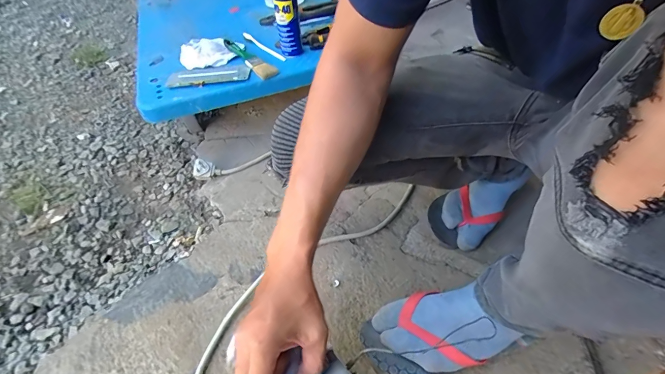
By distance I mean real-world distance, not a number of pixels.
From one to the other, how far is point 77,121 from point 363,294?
91.0 cm

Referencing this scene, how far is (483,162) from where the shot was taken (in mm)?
571

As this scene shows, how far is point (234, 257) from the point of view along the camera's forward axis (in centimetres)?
62.2

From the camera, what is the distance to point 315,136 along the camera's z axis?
1.252ft

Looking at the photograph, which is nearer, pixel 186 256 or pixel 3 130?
pixel 186 256

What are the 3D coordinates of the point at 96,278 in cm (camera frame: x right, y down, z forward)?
(-43.6, 17.0, 61.6)

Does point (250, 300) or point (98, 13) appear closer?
point (250, 300)

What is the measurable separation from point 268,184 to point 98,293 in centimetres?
36.8

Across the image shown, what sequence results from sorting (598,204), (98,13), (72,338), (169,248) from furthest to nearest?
(98,13) → (169,248) → (72,338) → (598,204)

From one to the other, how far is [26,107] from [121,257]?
2.202 feet

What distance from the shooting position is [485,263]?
62.3cm

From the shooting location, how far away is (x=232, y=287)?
579 mm

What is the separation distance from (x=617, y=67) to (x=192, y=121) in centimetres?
90.8

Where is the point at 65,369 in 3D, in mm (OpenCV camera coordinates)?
(-391, 267, 487)

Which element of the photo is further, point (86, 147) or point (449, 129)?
point (86, 147)

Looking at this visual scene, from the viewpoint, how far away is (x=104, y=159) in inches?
32.66

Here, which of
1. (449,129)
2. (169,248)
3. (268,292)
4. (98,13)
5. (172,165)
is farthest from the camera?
(98,13)

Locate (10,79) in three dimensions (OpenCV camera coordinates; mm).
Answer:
(-1005, -335, 1037)

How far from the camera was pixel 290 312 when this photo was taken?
0.35 meters

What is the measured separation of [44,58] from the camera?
1.14 metres

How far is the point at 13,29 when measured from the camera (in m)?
1.29

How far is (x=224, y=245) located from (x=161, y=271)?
11.8 centimetres
